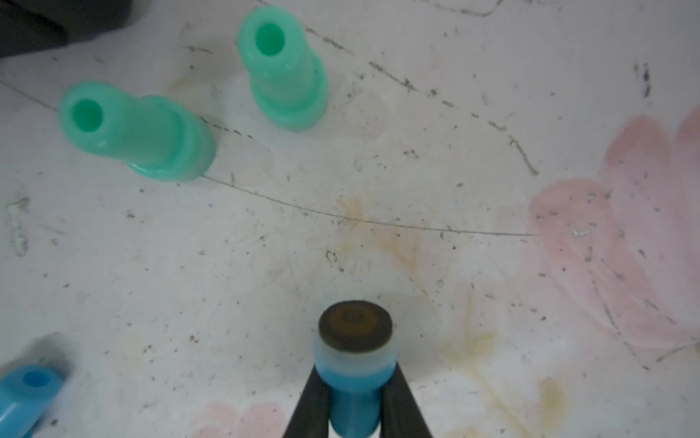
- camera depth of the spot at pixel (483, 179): 4 inches.
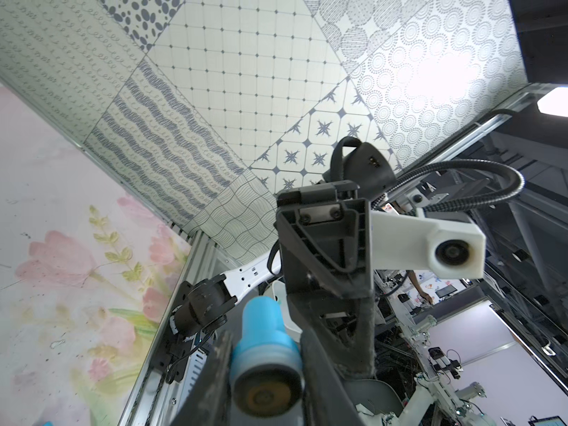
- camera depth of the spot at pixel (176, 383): 17 inches.
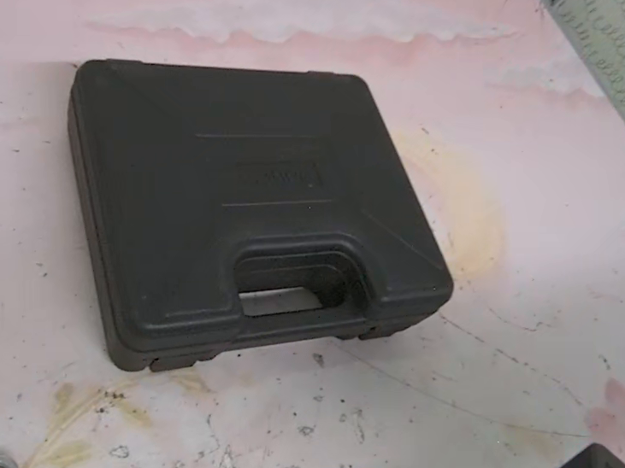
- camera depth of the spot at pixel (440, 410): 17 inches.
